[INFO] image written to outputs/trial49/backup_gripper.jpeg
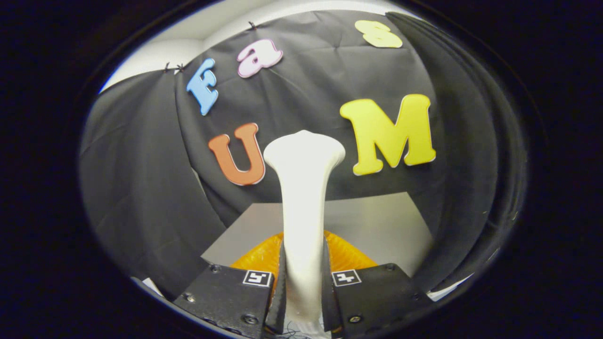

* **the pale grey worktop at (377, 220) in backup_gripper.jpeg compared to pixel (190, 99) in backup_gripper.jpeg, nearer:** pale grey worktop at (377, 220) in backup_gripper.jpeg
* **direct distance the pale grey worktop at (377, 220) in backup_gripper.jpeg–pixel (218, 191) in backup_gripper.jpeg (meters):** 0.729
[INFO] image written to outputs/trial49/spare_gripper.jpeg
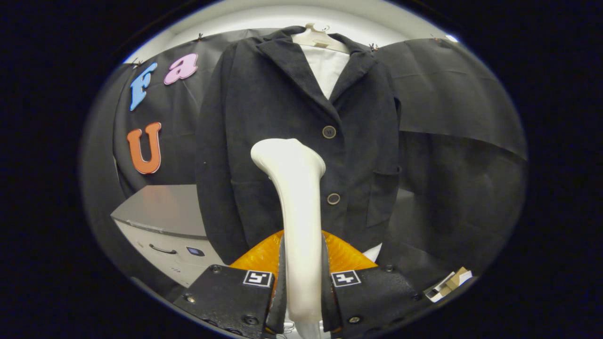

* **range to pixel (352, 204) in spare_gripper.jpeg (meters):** 0.271
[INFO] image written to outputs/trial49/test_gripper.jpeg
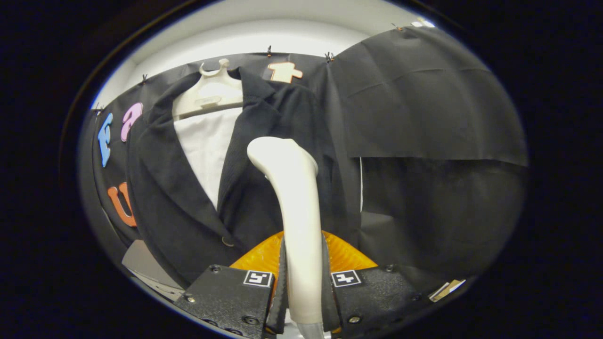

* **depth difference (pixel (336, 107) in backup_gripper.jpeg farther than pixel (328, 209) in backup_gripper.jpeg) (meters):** 0.067
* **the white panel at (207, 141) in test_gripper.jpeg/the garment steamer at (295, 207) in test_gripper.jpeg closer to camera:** garment steamer
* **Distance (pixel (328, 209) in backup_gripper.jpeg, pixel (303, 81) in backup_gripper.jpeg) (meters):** 0.506
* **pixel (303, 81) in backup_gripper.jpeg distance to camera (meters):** 0.458
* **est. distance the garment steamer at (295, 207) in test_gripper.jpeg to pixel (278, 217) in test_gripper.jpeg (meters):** 0.111
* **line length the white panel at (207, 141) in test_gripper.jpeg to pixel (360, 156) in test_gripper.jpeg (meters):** 0.693
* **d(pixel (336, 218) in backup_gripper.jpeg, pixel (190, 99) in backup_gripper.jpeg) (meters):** 0.956
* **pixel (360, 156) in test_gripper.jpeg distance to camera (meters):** 0.732
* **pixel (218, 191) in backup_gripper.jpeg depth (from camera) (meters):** 0.691
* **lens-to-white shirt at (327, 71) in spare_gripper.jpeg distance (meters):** 0.219
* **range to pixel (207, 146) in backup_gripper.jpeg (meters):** 0.641
